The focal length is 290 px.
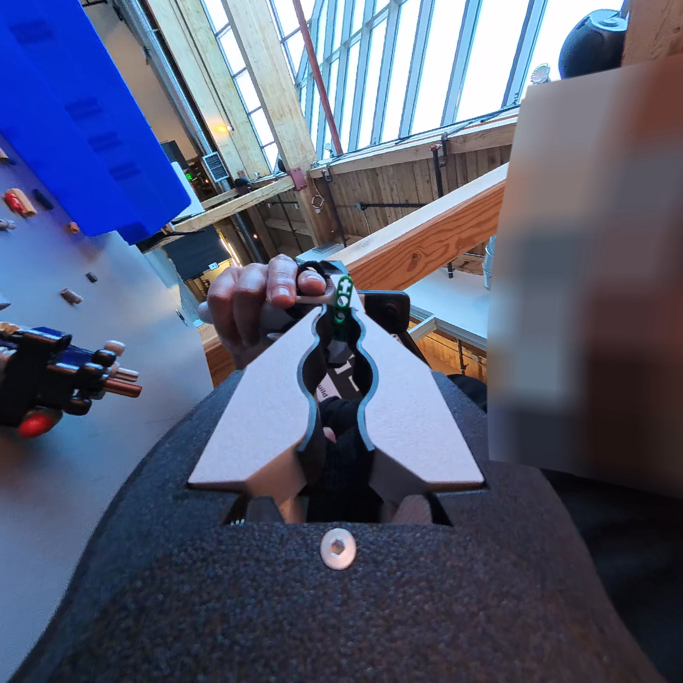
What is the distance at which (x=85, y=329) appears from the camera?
18.0cm

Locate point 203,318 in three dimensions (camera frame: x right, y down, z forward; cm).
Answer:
(-11.8, -1.9, 25.3)

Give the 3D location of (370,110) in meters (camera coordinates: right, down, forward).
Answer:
(0.496, -3.913, 5.028)

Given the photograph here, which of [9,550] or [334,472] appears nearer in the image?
[9,550]

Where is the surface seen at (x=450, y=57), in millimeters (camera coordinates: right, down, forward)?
(1336, -3474, 3635)

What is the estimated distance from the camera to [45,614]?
7.5cm

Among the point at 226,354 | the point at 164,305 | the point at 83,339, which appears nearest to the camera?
the point at 83,339

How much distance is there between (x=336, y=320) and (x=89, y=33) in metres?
0.311

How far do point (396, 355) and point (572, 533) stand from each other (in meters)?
0.063

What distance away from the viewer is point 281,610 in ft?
0.140

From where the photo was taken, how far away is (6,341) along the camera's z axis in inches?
3.88

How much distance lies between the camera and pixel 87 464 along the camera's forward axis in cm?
11.8

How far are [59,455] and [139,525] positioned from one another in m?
0.084

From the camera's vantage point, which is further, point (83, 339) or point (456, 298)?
point (456, 298)

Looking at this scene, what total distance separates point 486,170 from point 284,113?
11.751 ft

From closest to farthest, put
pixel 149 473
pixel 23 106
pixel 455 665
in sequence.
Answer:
pixel 455 665, pixel 149 473, pixel 23 106

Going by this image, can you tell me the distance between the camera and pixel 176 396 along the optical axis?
0.257m

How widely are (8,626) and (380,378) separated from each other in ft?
0.352

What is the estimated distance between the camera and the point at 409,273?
989 millimetres

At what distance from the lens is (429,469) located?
6.6 centimetres

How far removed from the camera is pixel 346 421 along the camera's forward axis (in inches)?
17.14

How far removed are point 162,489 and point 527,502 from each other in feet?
0.250

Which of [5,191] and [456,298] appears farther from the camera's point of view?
[456,298]
